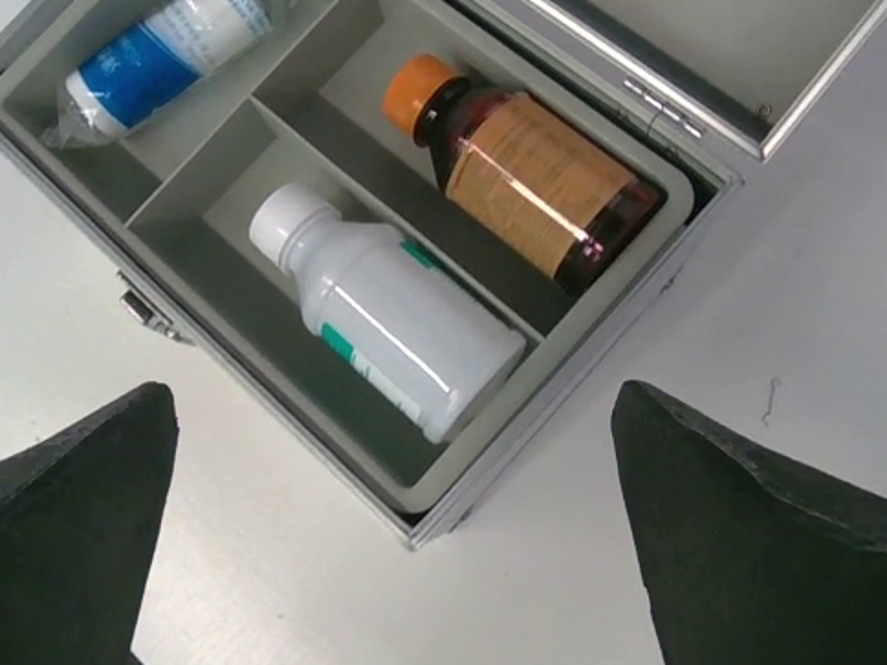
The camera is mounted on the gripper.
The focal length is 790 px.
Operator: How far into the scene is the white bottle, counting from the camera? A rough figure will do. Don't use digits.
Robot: Twenty-six centimetres.
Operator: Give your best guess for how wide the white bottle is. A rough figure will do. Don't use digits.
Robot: Four centimetres.
